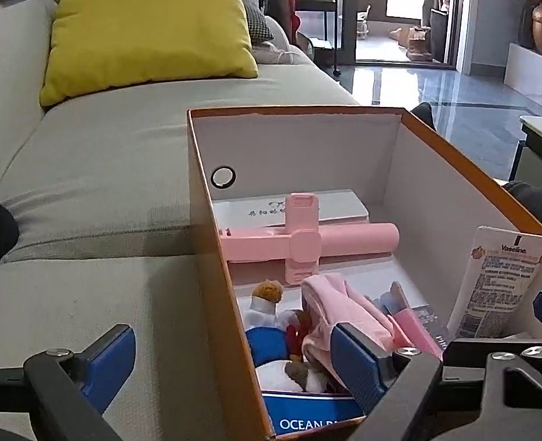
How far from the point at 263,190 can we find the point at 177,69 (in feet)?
1.60

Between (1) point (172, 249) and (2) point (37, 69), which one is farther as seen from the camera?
(2) point (37, 69)

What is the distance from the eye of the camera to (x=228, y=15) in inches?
32.83

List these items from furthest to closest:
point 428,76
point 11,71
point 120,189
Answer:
point 428,76 > point 11,71 > point 120,189

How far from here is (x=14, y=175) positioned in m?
0.52

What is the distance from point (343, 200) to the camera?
417 millimetres

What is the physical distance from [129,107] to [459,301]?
59.4 centimetres

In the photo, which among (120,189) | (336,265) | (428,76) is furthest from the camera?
(428,76)

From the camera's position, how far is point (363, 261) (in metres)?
0.38

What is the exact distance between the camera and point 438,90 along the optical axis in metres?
2.32

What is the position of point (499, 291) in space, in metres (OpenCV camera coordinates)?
(0.157, 0.047, 0.263)

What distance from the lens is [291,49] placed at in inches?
45.50

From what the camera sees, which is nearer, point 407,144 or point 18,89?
point 407,144

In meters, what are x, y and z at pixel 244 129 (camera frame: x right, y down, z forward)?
(-0.023, -0.077, 0.363)

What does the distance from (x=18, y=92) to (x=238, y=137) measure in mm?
522

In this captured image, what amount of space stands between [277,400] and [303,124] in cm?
24.8

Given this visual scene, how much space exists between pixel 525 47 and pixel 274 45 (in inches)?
79.66

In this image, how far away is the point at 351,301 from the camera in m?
0.25

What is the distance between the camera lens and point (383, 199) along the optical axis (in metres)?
0.45

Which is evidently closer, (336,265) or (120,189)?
(336,265)

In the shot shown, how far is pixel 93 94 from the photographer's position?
75.8 centimetres

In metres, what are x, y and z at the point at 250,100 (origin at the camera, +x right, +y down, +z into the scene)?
(-0.032, -0.199, 0.699)

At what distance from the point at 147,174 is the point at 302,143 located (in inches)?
7.79
